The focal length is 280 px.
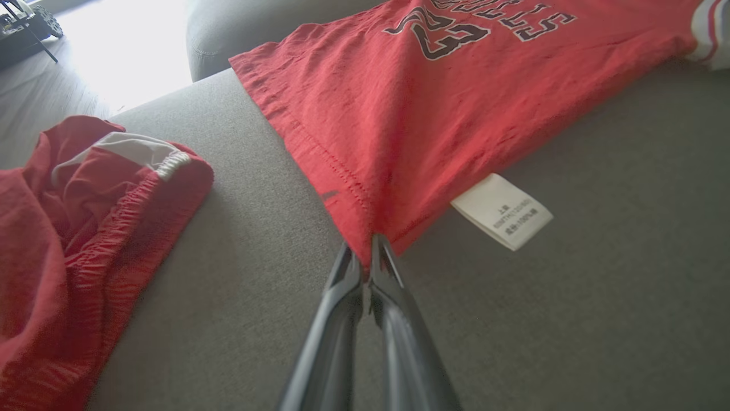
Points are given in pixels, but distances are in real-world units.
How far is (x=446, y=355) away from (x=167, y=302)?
0.482 ft

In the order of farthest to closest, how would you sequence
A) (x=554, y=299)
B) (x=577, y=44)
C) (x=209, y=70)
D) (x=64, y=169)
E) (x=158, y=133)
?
(x=209, y=70) → (x=158, y=133) → (x=577, y=44) → (x=64, y=169) → (x=554, y=299)

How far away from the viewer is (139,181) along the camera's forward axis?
6.82 inches

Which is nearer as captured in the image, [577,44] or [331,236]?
[331,236]

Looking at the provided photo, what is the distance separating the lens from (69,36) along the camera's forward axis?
5.790 feet

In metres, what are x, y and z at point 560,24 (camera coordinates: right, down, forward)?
(0.168, -0.146, 0.229)

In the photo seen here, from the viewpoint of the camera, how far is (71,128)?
0.707ft

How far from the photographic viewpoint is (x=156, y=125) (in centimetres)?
25.9

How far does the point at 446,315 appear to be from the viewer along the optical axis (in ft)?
0.43

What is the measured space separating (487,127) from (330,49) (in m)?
0.18

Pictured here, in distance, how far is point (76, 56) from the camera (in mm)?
1523

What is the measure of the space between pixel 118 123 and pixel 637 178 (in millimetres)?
436

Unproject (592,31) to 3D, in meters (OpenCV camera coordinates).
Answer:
(0.184, -0.132, 0.213)

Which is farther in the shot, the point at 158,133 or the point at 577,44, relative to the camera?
the point at 158,133

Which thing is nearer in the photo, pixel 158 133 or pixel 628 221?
pixel 628 221

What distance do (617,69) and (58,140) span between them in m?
0.42

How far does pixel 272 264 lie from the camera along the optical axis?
0.508 feet

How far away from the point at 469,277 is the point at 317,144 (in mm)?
117

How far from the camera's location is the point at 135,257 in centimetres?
15.4

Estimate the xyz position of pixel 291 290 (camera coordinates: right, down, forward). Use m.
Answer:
(-0.037, 0.049, 0.146)

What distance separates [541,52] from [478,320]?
20.2 centimetres

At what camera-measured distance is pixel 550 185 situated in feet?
0.53

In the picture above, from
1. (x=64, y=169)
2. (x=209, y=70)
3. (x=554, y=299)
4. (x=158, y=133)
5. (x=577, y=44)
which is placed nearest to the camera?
(x=554, y=299)
